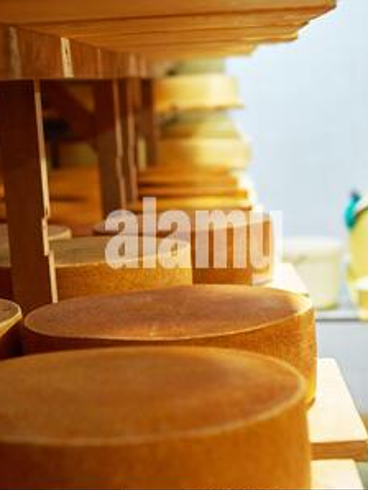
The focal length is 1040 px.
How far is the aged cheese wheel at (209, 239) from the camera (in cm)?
200.2
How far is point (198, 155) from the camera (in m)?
4.270
